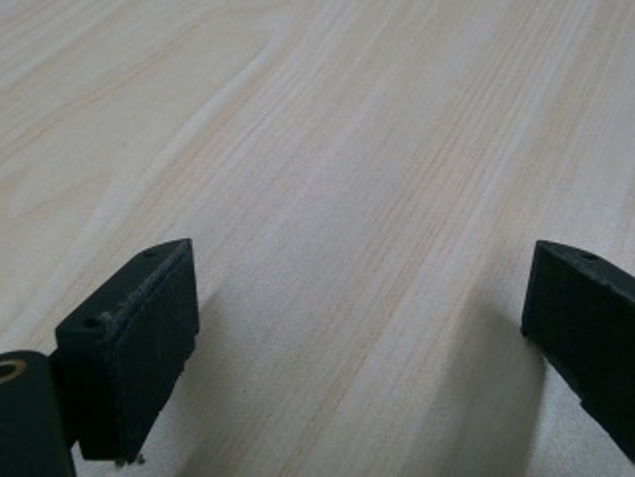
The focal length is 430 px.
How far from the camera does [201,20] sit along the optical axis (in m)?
0.157

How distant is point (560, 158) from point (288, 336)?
9.6 centimetres

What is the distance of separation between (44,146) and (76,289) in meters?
0.051

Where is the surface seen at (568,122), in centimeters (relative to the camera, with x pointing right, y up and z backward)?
(7.9, 3.7, -13.4)

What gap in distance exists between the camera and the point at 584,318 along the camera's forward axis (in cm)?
7.4

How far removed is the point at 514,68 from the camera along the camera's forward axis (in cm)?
14.5

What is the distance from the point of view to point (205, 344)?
0.101 metres

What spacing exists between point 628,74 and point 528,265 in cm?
8.8

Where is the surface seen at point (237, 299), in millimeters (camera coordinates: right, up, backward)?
(-20, -15, -106)

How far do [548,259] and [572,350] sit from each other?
0.017m

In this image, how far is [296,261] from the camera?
111mm

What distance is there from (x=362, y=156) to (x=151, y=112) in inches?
2.66

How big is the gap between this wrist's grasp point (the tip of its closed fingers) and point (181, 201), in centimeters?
5.3

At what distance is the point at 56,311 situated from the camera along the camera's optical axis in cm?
10.5

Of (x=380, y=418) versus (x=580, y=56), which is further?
(x=580, y=56)

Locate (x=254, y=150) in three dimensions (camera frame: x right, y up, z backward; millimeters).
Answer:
(-19, 26, -128)

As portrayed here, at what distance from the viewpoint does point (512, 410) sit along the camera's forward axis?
0.094m

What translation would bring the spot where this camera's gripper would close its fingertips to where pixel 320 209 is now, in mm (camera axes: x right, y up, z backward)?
(-11, 14, -6)

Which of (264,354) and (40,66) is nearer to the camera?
(264,354)

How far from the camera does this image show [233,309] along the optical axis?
10.5cm

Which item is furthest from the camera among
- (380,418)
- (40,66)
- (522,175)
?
(40,66)

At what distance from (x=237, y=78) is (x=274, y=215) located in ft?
0.181

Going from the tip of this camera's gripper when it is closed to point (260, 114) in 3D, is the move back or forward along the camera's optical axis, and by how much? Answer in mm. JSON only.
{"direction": "forward", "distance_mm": 23}

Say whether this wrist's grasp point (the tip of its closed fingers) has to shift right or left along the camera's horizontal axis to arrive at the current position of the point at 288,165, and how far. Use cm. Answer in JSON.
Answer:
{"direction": "left", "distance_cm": 2.0}

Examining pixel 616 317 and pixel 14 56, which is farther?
pixel 14 56

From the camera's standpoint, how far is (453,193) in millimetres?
121

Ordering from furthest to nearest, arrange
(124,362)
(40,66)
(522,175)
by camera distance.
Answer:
1. (40,66)
2. (522,175)
3. (124,362)
